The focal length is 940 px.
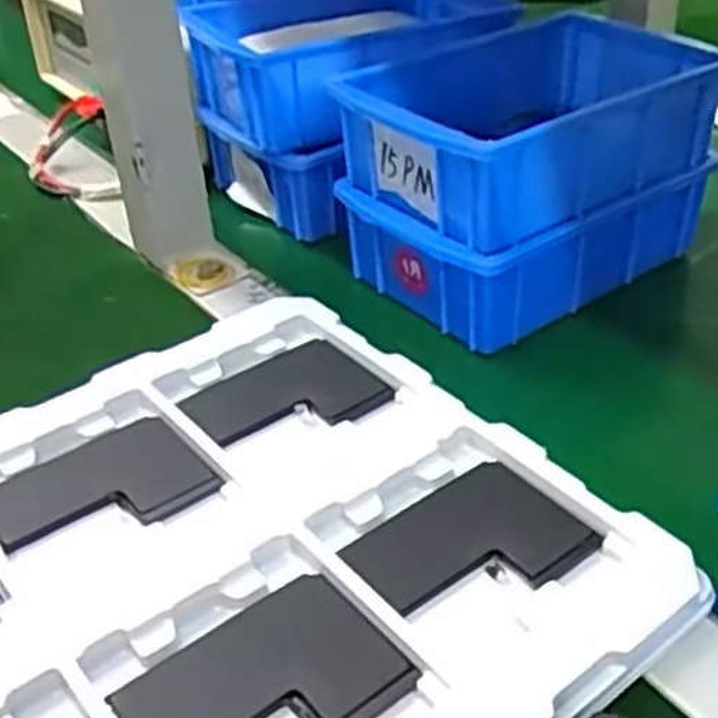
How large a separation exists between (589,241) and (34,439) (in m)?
0.306

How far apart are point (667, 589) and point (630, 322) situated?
0.785 feet

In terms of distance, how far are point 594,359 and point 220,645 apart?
30.2 centimetres

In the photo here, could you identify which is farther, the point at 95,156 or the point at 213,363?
the point at 95,156

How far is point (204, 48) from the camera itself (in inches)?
24.25

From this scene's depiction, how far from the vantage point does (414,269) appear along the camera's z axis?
1.751 ft

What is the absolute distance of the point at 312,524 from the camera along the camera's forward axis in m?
0.394

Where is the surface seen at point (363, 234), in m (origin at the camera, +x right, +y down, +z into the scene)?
(0.003, -0.074, 0.561)

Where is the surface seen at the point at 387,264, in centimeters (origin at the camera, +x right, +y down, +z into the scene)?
(1.7, -5.5, 54.9)

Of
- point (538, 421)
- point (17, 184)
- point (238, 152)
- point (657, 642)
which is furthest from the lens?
point (17, 184)

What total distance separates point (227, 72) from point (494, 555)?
13.74 inches

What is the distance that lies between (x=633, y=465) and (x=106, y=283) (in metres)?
0.356

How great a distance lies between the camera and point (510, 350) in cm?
53.1

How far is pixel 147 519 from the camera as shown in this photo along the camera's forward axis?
16.01 inches

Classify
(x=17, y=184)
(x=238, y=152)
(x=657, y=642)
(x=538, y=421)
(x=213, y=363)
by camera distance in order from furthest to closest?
(x=17, y=184), (x=238, y=152), (x=538, y=421), (x=213, y=363), (x=657, y=642)

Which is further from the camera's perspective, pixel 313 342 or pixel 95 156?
pixel 95 156

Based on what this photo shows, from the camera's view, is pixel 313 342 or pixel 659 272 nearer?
pixel 313 342

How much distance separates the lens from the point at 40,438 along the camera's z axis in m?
0.444

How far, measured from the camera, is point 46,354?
541mm

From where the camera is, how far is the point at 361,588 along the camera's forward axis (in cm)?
36.8

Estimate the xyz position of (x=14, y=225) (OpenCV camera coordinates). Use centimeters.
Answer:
(-24.3, -9.4, 67.2)

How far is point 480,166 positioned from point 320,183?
6.79 inches

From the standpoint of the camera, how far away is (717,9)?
978mm
